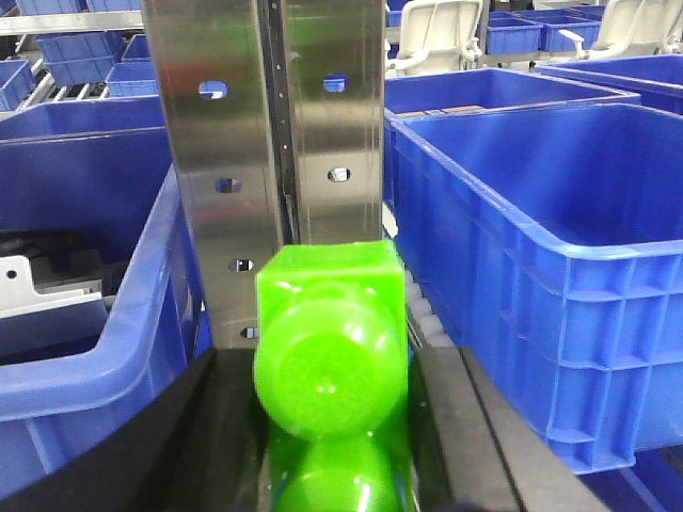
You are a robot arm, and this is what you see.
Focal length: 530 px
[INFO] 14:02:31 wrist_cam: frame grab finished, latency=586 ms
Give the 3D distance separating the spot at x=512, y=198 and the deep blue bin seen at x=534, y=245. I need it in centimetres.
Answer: 42.5 centimeters
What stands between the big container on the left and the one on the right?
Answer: A pair of upright metal posts with oval holes stands between them.
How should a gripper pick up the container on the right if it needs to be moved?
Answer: Grip it firmly by its rim and lift it slowly, keeping it level.
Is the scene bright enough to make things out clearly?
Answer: Yes, the scene is well lit, and the main objects are easy to make out.
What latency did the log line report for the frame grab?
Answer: The log line reported a latency of 586 ms.
